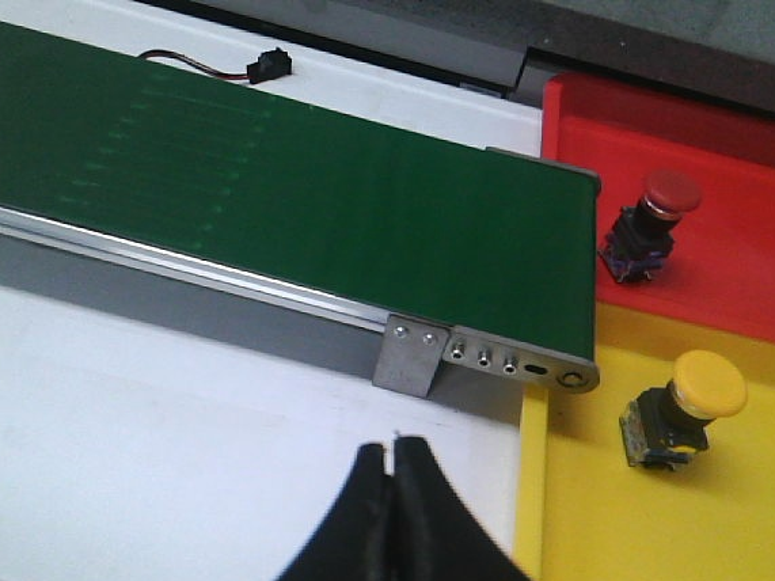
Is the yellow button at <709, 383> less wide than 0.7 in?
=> no
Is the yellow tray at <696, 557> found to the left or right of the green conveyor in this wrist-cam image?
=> right
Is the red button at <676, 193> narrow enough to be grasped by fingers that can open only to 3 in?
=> yes
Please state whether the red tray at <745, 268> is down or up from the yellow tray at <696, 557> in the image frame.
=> up
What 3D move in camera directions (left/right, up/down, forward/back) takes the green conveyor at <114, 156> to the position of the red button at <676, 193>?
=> right by 13.3 in / down by 0.5 in / forward by 1.6 in
